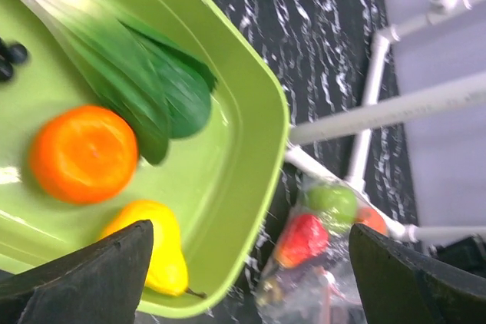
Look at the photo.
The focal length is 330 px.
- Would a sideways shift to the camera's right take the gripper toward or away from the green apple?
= toward
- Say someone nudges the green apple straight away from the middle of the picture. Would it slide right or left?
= right
